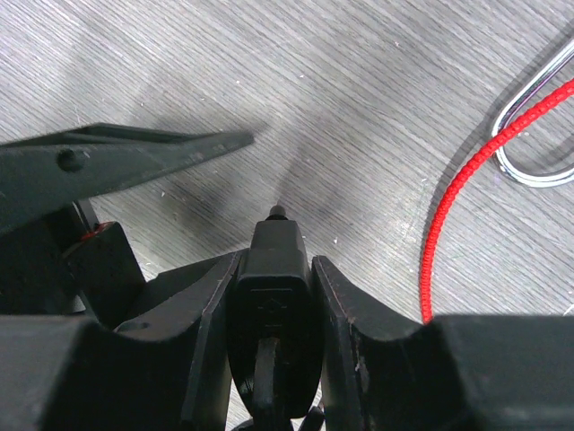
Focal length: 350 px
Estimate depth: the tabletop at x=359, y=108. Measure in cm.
17.2 cm.
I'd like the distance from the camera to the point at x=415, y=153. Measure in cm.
17.4 cm.
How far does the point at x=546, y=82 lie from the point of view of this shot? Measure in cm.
15.5 cm.
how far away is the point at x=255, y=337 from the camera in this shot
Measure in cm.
10.2 cm.
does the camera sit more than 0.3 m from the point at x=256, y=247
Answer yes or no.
No.
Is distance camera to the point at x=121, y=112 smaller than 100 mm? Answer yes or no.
No.
